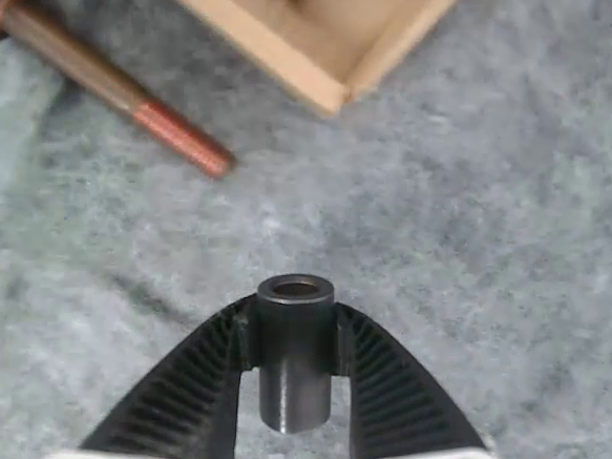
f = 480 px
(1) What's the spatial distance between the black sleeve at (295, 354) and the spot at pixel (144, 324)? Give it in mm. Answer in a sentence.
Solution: The distance is about 60 mm.
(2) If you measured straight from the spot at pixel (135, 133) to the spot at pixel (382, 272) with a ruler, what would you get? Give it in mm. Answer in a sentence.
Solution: That's roughly 87 mm.
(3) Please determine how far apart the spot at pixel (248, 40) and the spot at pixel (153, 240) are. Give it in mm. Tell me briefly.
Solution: Around 74 mm.
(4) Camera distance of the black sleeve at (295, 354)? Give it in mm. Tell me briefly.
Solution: 115 mm or so.
